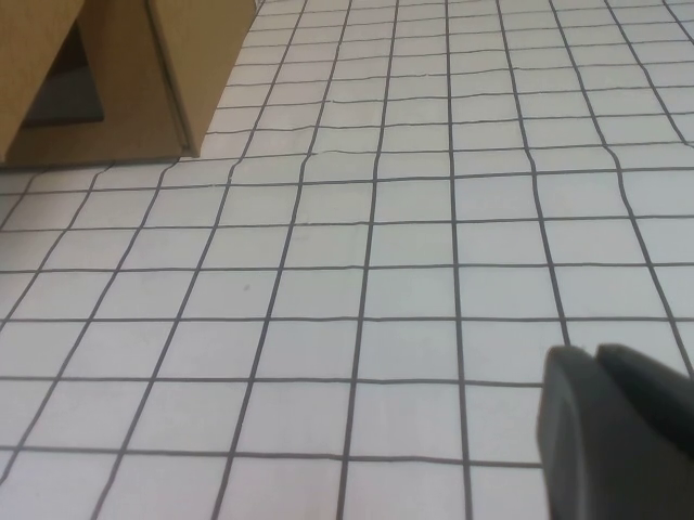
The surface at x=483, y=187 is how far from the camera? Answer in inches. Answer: 15.7in
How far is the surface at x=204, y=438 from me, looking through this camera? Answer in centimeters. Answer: 28.2cm
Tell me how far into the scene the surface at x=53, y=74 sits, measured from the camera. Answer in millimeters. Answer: 427mm
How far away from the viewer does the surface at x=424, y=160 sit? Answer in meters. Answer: 0.429m
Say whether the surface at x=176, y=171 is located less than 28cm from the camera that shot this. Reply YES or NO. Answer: NO
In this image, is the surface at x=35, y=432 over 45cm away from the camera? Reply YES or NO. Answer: NO
